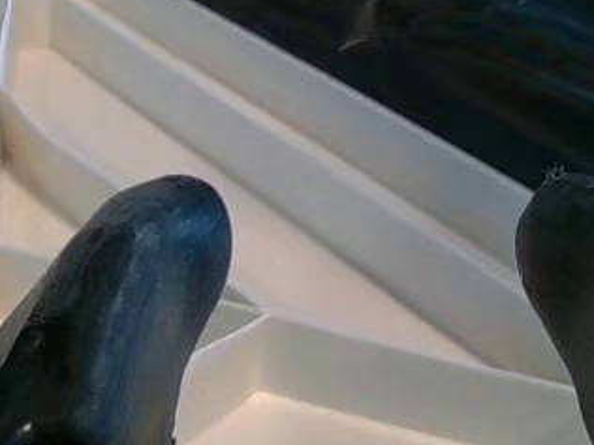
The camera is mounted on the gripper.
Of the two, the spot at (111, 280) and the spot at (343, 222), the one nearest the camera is the spot at (111, 280).
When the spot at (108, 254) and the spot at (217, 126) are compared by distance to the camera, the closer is the spot at (108, 254).
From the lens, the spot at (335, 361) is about twenty centimetres away.
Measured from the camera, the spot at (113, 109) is thirty-two centimetres away.
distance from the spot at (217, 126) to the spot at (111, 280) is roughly twenty-three centimetres
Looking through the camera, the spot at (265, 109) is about thirty-two centimetres away.
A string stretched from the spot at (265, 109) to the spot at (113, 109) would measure six centimetres.
